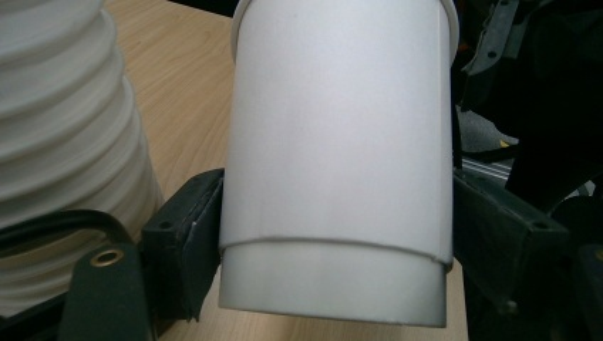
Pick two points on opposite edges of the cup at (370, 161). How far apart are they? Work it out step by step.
True span ≈ 5.5 cm
Edge pixels: (228, 158), (452, 163)
Span in pixels = √((452 − 228)² + (163 − 158)²) = 224 px
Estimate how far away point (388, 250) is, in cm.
6.2
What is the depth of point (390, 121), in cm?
6.6
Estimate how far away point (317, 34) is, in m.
0.068
